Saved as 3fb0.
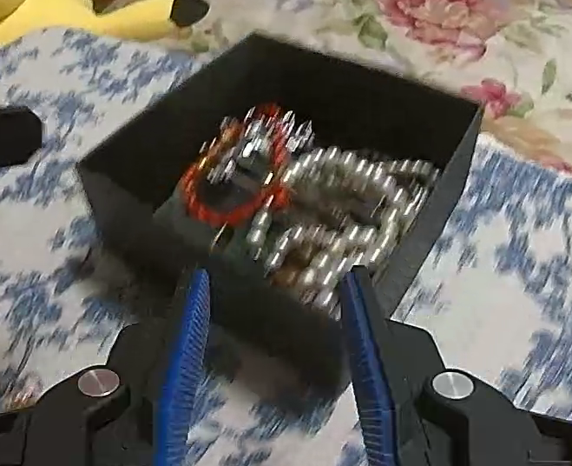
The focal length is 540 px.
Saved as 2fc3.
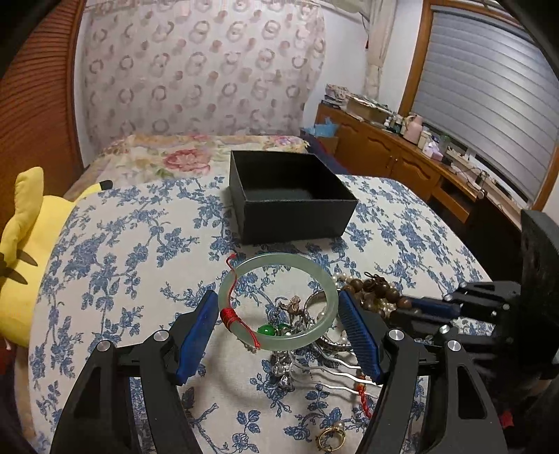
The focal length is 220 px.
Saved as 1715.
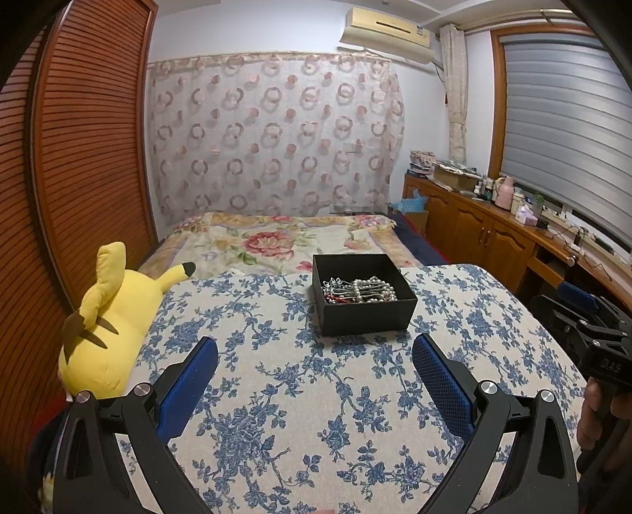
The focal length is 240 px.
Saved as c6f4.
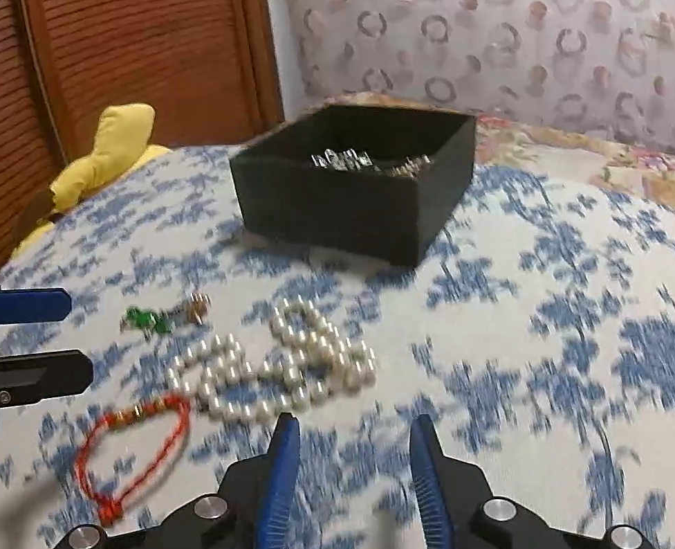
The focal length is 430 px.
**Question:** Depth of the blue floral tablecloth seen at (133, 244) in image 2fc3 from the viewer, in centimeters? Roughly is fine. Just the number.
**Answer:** 20

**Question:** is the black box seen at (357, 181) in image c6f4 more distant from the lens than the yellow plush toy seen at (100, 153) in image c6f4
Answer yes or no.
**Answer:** No

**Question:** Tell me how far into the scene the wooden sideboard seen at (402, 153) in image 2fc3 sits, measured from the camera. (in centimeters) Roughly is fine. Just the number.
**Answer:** 126

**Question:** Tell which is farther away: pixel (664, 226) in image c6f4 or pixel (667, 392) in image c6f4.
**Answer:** pixel (664, 226) in image c6f4

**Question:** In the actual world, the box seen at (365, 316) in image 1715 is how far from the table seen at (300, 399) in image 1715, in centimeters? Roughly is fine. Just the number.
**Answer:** 13

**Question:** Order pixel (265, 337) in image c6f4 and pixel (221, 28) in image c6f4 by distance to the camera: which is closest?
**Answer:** pixel (265, 337) in image c6f4

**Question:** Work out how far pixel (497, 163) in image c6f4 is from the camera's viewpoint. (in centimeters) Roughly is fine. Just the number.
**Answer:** 104

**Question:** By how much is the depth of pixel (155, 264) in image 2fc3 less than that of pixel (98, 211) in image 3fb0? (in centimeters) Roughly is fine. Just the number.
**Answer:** 3

